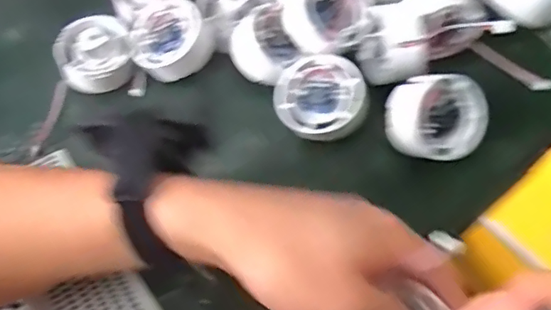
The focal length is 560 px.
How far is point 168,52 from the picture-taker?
0.392 meters

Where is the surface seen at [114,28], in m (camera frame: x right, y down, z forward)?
(-0.123, -0.097, 0.417)

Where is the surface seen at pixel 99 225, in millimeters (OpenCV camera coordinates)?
(-88, 35, 272)

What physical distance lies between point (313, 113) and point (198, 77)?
95mm

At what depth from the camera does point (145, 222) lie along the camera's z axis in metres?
0.273

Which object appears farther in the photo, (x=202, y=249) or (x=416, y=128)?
(x=416, y=128)

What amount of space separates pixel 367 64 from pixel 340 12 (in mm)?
41

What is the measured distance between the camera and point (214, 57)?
417mm

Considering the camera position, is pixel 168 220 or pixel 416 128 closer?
pixel 168 220

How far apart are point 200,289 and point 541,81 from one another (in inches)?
11.24

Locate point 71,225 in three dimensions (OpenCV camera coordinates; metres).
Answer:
(-0.102, 0.036, 0.271)

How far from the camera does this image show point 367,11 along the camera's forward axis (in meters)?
0.400

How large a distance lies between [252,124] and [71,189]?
18.2cm

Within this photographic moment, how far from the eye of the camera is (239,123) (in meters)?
0.427

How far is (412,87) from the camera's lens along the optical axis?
1.208 ft

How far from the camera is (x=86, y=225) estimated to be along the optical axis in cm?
27.1

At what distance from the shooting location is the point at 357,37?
1.302 ft

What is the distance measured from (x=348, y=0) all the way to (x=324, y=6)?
0.019 m

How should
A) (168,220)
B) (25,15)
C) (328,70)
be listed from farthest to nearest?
(25,15)
(328,70)
(168,220)

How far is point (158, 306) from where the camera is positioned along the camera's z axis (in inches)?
13.05

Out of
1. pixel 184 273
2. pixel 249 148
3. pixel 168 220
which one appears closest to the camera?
pixel 168 220

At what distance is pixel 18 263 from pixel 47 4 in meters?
0.376
